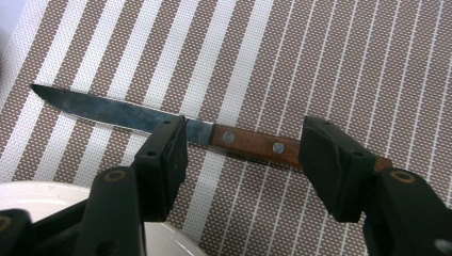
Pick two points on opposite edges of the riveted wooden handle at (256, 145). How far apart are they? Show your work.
True span ≈ 1.2 cm
Edge pixels: (254, 156), (260, 133)
Apparent span = √((260 − 254)² + (156 − 133)²) = 24 px
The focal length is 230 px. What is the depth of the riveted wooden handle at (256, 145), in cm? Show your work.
Distance = focal length × true span / apparent span = 230 × 1.2 / 24 = 11.5 cm
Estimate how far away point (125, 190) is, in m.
0.061
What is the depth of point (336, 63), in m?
0.139
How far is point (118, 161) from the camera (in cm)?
13.2
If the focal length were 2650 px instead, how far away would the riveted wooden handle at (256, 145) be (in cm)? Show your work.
Distance = focal length × true span / apparent span = 2650 × 1.2 / 24 = 132.5 cm
